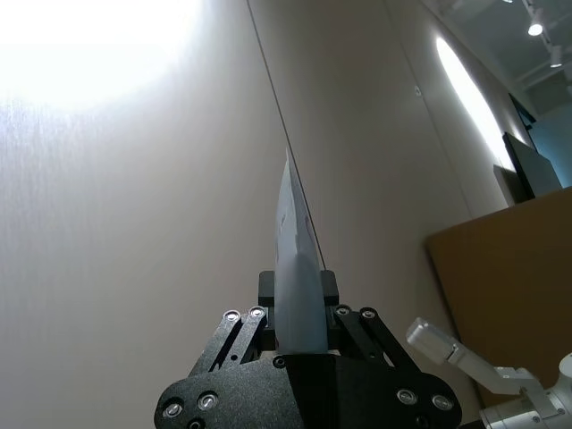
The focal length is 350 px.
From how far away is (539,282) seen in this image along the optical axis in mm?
786

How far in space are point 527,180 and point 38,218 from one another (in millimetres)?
2588

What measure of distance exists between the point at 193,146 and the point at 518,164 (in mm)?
2361

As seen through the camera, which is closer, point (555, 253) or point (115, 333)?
point (115, 333)

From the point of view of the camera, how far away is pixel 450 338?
37.1cm

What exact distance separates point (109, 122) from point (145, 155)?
0.06 metres

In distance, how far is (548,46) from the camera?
310.8 cm

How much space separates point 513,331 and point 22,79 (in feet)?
3.45

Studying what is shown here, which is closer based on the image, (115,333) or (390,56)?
(115,333)

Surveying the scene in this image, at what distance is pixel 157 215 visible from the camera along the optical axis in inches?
19.39

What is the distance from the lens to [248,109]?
713mm

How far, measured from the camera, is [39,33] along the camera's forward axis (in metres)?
0.48

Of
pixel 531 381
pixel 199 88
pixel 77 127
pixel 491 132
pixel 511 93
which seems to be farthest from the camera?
pixel 511 93

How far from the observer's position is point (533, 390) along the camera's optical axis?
0.35m

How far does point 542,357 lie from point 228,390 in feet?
3.06

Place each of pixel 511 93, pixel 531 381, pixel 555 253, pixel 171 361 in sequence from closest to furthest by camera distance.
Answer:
pixel 531 381
pixel 171 361
pixel 555 253
pixel 511 93

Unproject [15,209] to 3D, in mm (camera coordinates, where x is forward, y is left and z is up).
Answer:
(379, 294, 7)

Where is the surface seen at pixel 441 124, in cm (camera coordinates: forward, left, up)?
(157.7, -70.7, 41.2)

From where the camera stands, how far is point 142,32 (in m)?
0.61

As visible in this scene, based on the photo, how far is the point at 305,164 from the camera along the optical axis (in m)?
0.77

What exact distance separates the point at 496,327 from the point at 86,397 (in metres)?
0.88

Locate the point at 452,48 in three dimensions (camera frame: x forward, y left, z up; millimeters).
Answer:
(2406, -1157, 1156)

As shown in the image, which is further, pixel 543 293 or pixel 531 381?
pixel 543 293
